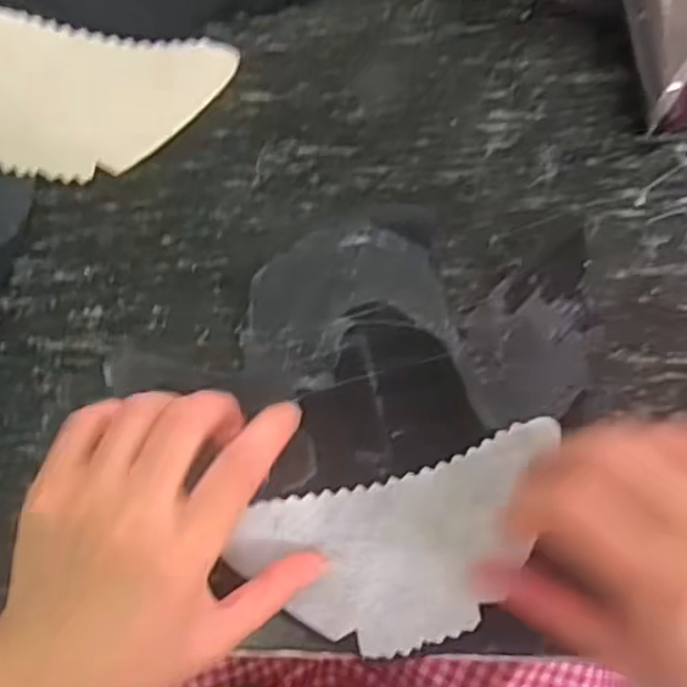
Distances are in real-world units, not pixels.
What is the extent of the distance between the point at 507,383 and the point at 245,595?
14.2 centimetres

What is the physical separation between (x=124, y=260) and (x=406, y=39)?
165 millimetres

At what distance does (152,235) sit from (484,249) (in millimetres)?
150

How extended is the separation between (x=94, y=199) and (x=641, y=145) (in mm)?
248

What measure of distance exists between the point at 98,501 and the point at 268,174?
0.565 ft

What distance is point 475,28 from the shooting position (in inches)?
14.21

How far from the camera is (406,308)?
327 millimetres

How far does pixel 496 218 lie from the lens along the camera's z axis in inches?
13.50

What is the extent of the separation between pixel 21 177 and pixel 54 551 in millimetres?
186

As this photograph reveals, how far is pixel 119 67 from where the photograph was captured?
0.352 metres

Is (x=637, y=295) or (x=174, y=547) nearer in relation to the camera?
(x=174, y=547)

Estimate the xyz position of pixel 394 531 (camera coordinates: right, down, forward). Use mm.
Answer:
(20, 81, 315)

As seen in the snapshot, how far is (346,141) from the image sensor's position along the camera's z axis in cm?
35.1

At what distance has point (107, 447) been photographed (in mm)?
256

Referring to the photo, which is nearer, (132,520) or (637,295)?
(132,520)

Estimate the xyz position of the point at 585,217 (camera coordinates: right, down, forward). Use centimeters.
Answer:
(10.4, -5.4, 34.3)

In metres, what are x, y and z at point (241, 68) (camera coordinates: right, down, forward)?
(-0.050, -0.127, 0.357)

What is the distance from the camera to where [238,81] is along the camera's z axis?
356 millimetres

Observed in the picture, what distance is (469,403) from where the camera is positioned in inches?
12.77

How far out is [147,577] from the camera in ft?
0.795

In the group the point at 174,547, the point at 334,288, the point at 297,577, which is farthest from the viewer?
the point at 334,288

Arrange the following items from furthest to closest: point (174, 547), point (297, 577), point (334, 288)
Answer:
point (334, 288) → point (297, 577) → point (174, 547)
